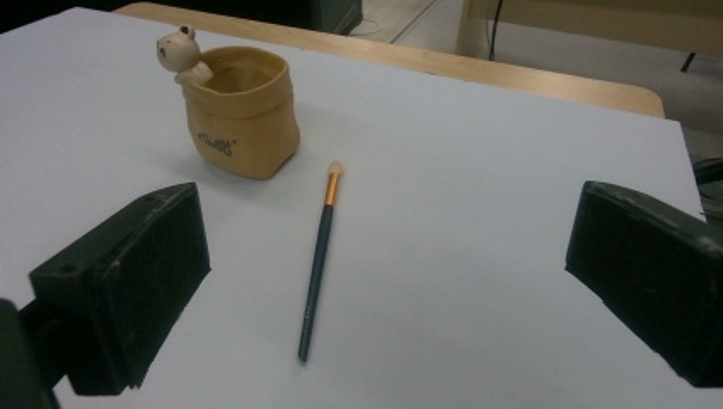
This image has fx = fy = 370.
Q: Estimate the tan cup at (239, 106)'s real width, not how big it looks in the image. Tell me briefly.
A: To fit around the tan cup at (239, 106), the fingers should spread 7.6 cm.
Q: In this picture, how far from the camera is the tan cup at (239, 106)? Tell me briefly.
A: The distance from the camera to the tan cup at (239, 106) is 24.4 cm.
